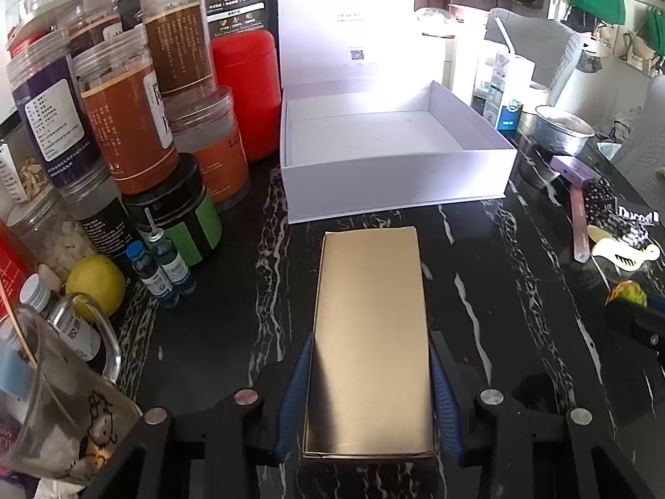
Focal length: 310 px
- Determine whether the white box at pixel 362,145 or the lemon at pixel 108,294 is closer to the camera.
- The lemon
- camera to the red canister at pixel 244,56 distance pls
- 25.3 cm
- Can you estimate how wide the gold box at pixel 371,386 actually is?
- 4.3 cm
